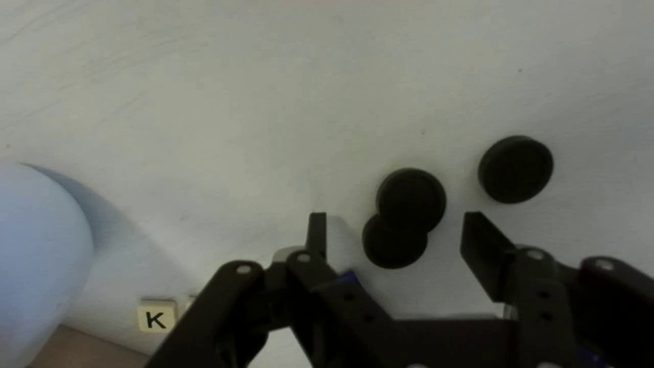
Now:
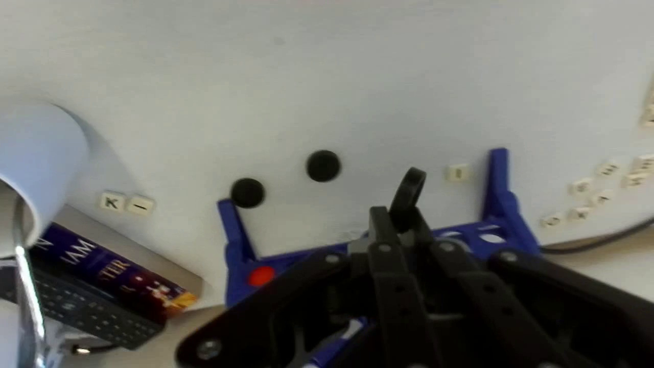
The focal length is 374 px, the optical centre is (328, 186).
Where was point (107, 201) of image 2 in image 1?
[148, 319]
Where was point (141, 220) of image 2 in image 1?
hidden
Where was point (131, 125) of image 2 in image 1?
[152, 173]
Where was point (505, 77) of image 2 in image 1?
out of view
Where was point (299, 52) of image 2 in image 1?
out of view
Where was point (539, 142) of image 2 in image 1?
out of view
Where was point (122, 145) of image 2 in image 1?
[148, 215]
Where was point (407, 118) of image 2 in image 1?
out of view
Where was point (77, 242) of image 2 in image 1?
out of view
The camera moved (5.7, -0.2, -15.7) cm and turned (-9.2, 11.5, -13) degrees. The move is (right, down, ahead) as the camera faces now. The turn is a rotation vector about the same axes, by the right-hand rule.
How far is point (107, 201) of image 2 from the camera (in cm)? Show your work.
Match in image 1: (148, 319)
Lens distortion: small
With the camera's turn undone = (148, 319) rotated by (9.2, -11.5, 13) degrees = (31, 212)
Shift in x = 31 − 107 = -76 px
Pixels from centre = 31 − 328 = -297 px
Depth = (focal length × move right − pixels from centre × move ahead) ÷ shift = (374 × 5.7 − (-297) × (-15.7)) ÷ (-76) = (2131.8 − 4662.9) ÷ (-76) = -2531.1 ÷ (-76) = 33.3 cm
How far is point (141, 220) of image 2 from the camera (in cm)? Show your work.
Match in image 1: hidden, so can't triangulate
Depth by eye ≈ 35.5 cm
